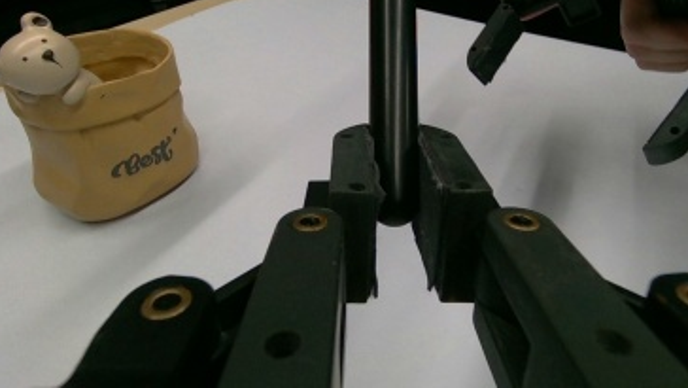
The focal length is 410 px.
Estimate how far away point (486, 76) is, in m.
0.238
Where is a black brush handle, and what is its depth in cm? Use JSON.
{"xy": [392, 55], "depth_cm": 9.5}
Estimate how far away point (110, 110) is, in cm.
19.1
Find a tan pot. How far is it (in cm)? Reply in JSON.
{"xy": [106, 141], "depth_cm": 19.6}
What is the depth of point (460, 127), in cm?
31.6
